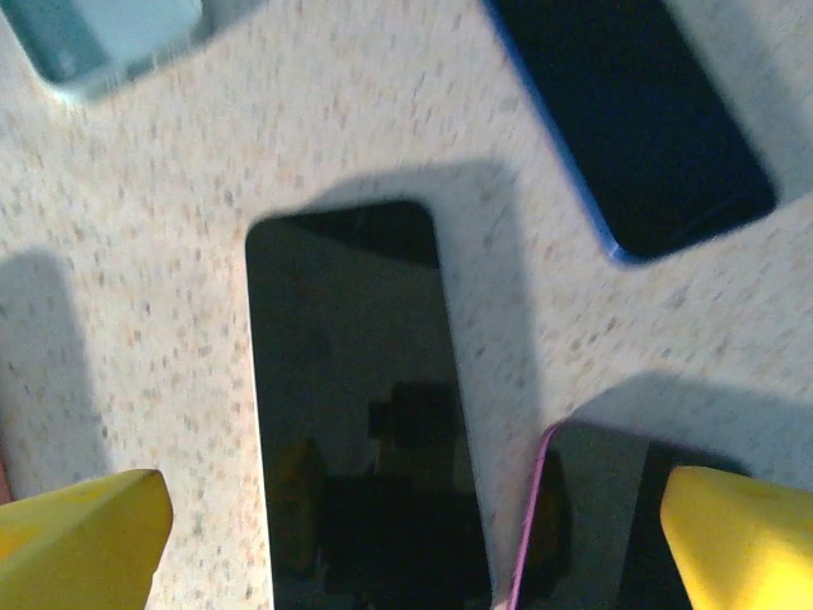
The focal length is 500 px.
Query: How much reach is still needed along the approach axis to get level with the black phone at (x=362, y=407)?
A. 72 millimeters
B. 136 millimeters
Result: A
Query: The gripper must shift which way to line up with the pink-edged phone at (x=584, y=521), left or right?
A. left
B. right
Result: B
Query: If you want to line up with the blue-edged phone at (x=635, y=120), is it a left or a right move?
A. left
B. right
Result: B
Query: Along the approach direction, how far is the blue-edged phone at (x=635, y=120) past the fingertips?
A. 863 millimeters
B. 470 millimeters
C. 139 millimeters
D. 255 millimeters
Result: C
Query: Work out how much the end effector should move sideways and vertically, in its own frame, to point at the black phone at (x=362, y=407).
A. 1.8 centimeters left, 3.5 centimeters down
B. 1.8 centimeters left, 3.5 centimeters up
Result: A
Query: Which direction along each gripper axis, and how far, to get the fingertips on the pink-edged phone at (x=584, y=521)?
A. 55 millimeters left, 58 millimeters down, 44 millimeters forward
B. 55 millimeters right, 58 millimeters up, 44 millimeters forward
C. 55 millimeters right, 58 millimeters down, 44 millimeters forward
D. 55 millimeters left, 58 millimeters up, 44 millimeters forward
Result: C
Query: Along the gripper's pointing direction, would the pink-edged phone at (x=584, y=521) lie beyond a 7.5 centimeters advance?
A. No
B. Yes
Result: A
